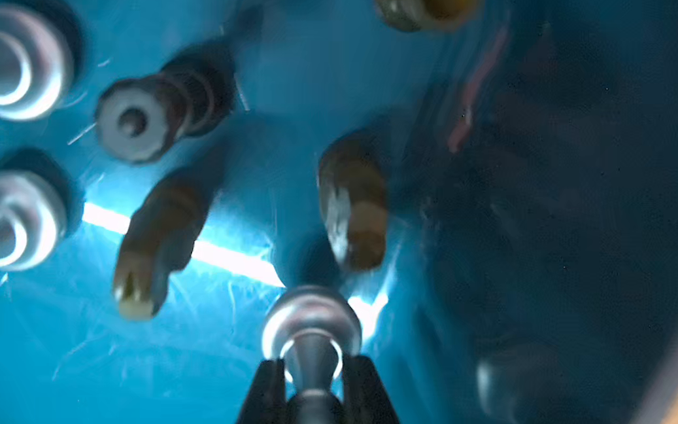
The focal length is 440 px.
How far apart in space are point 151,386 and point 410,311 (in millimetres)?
83

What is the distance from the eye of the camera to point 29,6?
9.7 cm

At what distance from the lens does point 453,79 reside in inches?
4.36

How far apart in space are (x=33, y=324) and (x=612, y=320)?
0.15 m

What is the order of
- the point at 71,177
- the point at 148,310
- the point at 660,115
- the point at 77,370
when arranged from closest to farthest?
the point at 660,115
the point at 148,310
the point at 71,177
the point at 77,370

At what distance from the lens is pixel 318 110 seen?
112 mm

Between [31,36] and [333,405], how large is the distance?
97 millimetres

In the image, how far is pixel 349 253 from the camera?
0.09 metres

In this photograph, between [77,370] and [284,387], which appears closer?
[284,387]

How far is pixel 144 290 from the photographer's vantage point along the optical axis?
0.290ft

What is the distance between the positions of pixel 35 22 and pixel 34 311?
80 mm

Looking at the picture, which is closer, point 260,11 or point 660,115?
point 660,115

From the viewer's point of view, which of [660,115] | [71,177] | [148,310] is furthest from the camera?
[71,177]

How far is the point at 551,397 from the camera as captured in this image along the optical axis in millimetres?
83

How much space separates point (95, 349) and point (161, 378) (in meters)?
0.02

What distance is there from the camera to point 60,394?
0.14 meters

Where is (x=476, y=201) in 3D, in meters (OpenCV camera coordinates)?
(0.034, -0.003, 0.112)

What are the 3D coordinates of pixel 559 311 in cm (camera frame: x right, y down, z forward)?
(3.8, 1.5, 8.4)

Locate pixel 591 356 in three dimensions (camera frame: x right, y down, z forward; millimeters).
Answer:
(39, 20, 76)

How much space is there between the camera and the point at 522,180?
97mm

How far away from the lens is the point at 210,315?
13.6 centimetres

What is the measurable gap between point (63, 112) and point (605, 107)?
12.3 centimetres

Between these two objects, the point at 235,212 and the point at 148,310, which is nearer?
the point at 148,310
